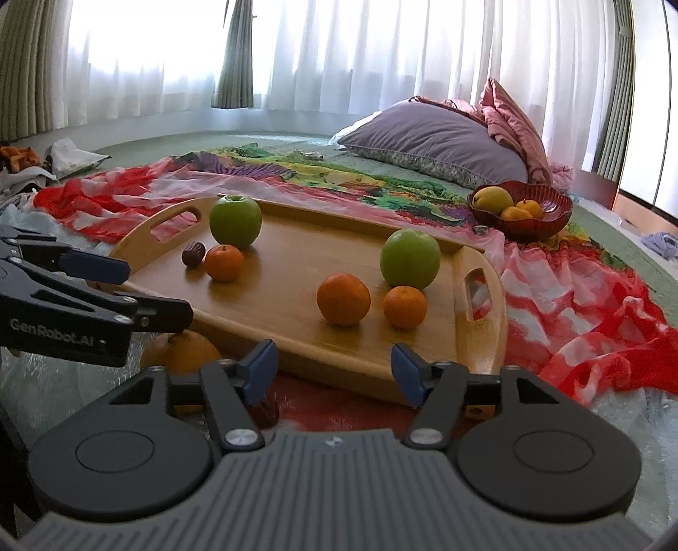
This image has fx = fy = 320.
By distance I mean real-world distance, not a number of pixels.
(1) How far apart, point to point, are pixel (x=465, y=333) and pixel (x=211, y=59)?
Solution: About 195.2 centimetres, straight-line.
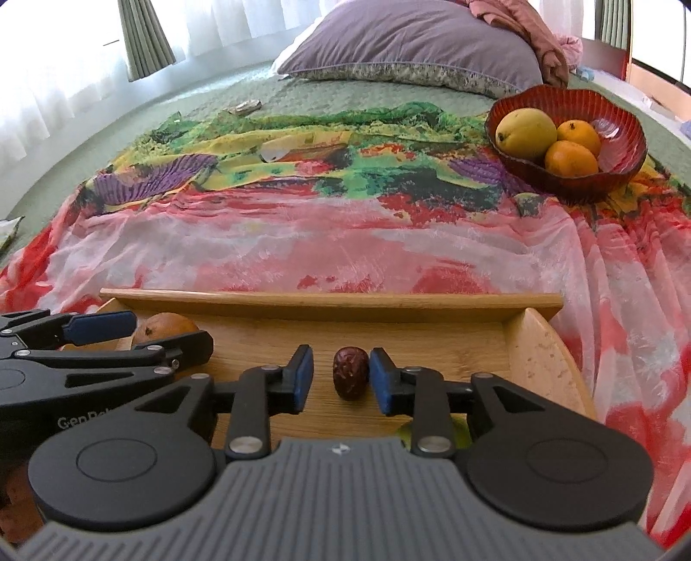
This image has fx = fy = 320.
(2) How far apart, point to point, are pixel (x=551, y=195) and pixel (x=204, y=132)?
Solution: About 57.4 centimetres, straight-line.
